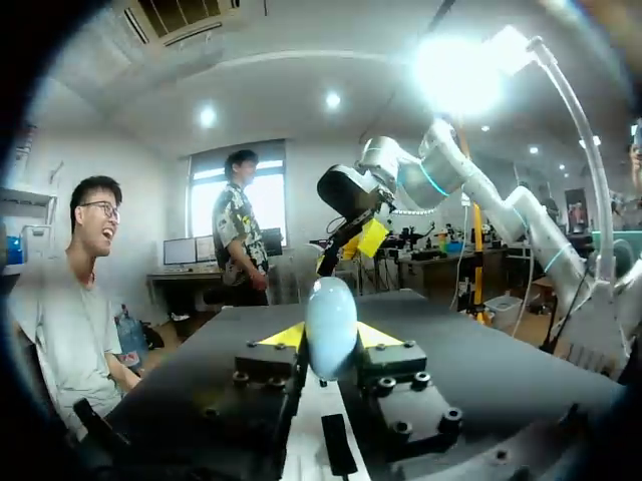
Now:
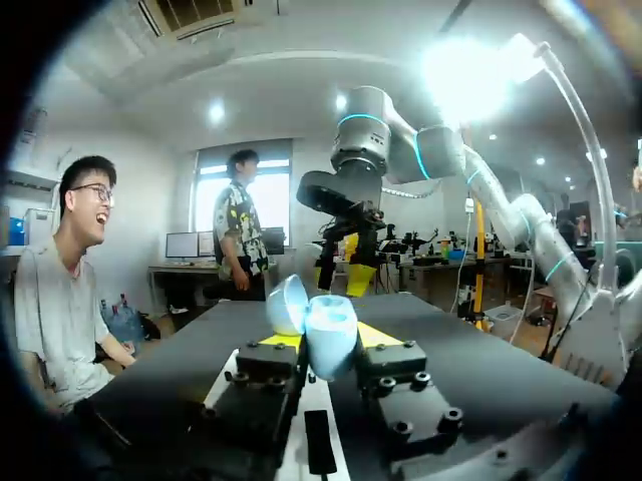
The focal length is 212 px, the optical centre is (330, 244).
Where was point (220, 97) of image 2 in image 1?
[210, 101]
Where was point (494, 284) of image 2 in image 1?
[492, 273]
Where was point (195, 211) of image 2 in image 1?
[190, 217]
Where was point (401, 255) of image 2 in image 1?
[399, 250]
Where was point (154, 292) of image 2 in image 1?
[155, 300]
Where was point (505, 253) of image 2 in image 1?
[502, 243]
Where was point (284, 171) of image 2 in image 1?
[278, 172]
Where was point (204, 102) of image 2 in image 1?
[194, 107]
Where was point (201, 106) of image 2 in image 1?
[191, 111]
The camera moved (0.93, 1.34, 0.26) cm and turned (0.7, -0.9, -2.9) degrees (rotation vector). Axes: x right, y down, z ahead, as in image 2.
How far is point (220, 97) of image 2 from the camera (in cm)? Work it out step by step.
Match in image 1: (210, 101)
Lens distortion: too large to triangulate
Depth by eye ≈ 169.3 cm
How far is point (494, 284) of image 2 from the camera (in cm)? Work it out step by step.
Match in image 1: (492, 273)
Lens distortion: too large to triangulate
Depth by eye ≈ 149.9 cm
